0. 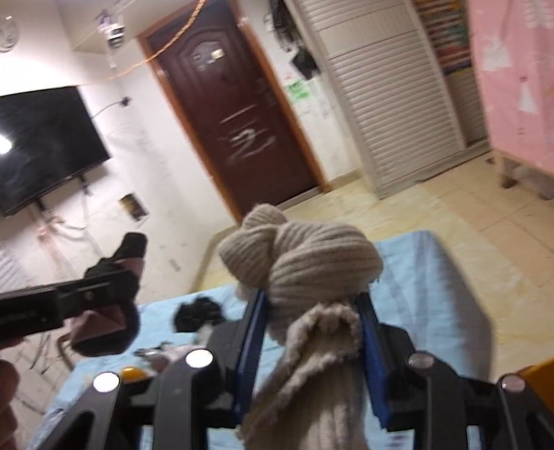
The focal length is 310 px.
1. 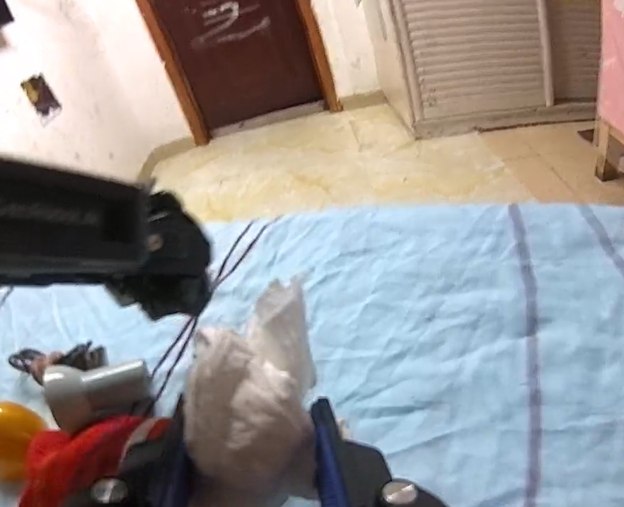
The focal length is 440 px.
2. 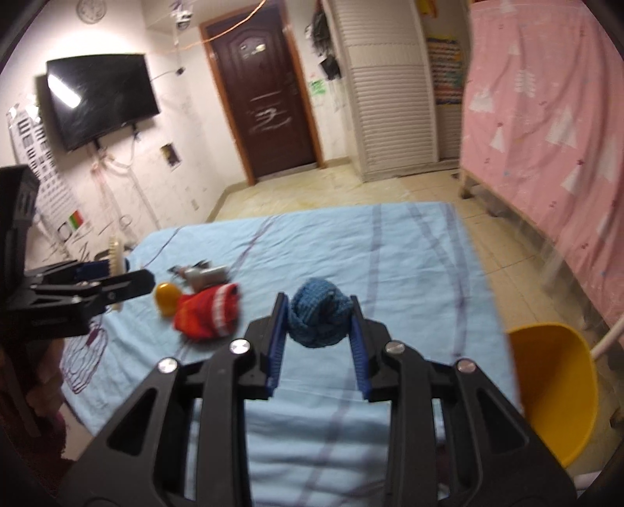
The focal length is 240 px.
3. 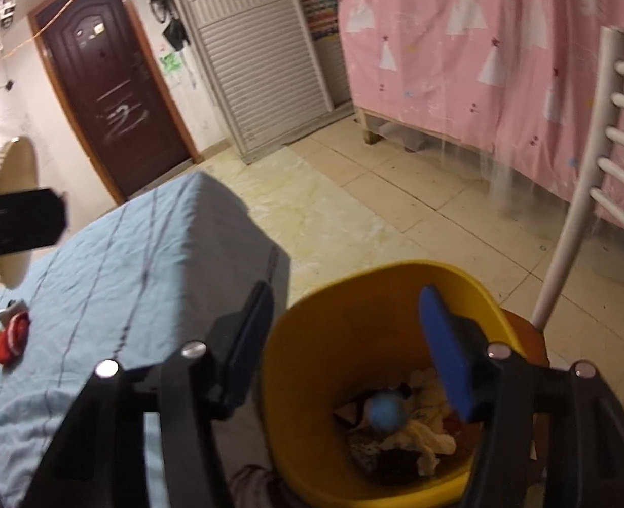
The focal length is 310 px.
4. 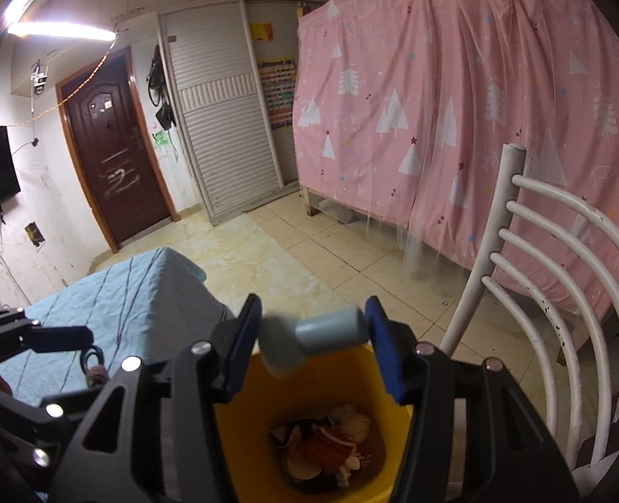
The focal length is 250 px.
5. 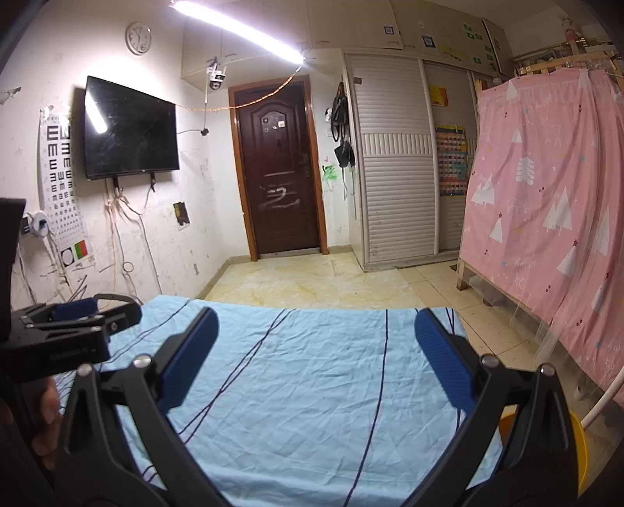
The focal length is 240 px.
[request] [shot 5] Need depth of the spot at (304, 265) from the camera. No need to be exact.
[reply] Looks like 2.5m.
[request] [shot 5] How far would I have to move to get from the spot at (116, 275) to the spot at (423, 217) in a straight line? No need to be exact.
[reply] Around 2.3m.
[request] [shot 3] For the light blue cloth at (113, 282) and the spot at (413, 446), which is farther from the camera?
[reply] The farther one is the spot at (413, 446).
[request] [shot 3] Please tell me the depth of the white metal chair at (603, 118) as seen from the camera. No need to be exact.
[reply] Depth: 0.2m.
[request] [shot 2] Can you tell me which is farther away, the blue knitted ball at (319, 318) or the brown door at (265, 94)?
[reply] The brown door.
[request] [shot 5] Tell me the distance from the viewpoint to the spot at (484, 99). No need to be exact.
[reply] It's 1.1m away.
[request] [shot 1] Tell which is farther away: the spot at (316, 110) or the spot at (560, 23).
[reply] Looks like the spot at (316, 110).
